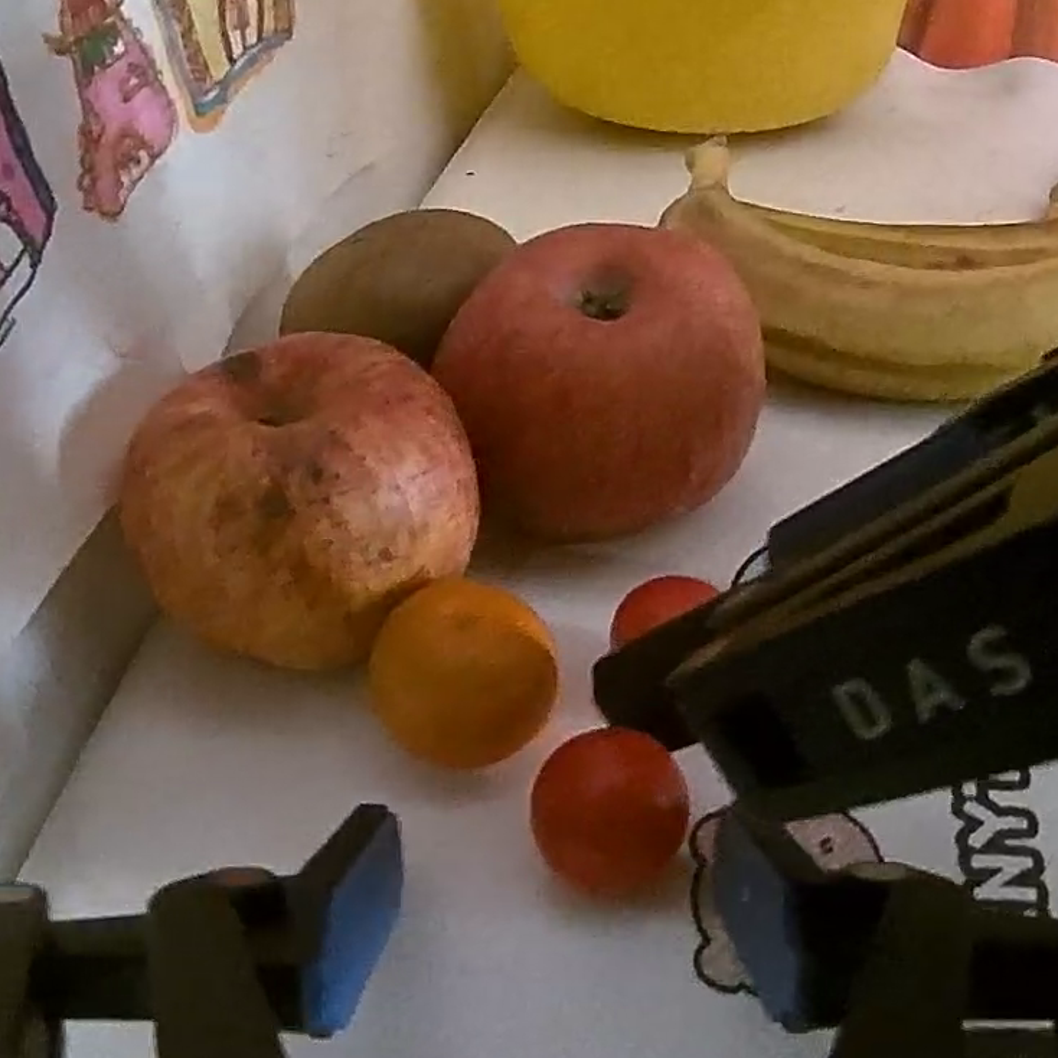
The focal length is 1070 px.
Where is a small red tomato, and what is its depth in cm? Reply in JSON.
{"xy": [610, 790], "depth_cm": 15.7}
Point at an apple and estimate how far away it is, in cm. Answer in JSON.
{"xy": [299, 485], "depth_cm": 17.3}
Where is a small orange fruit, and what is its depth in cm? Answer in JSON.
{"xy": [466, 660], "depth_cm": 17.8}
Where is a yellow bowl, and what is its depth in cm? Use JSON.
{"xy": [650, 35], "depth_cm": 35.7}
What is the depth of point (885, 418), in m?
0.259
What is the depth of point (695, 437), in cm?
20.8
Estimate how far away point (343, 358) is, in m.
0.196
